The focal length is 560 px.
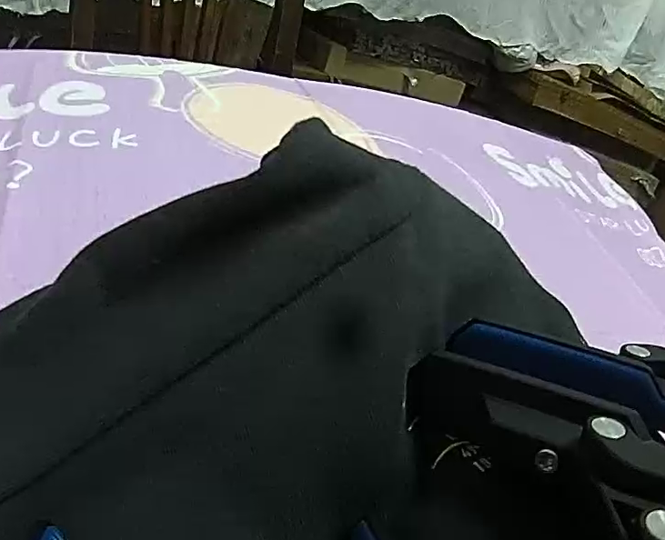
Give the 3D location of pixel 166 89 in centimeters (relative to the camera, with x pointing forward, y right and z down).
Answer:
(42.8, -12.7, -15.2)

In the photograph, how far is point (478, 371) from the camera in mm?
122

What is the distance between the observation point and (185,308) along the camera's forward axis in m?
0.131

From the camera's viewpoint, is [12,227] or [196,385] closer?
[196,385]

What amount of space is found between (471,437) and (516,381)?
0.016 meters

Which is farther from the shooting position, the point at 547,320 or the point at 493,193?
the point at 493,193

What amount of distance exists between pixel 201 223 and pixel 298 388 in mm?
51

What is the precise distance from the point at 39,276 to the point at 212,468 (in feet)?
0.492

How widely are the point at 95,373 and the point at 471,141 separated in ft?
1.734

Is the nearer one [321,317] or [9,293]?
[321,317]

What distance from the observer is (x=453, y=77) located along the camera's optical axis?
1281mm

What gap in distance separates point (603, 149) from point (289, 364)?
1543mm

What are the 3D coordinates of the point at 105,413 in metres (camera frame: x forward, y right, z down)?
(0.116, -0.051, 0.032)

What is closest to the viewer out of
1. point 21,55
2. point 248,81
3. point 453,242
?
point 453,242

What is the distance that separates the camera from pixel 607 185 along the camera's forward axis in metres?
0.662

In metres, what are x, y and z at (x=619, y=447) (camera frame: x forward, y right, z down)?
(0.093, 0.057, 0.030)

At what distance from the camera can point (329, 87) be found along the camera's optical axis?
0.557 meters

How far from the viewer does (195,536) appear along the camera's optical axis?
10.5 centimetres

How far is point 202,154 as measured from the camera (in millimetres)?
355

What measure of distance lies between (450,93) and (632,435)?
1.307 meters

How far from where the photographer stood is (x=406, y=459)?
0.402 feet

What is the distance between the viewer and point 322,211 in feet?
0.493

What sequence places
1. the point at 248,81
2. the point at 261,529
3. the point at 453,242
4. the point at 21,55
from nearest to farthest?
the point at 261,529, the point at 453,242, the point at 21,55, the point at 248,81
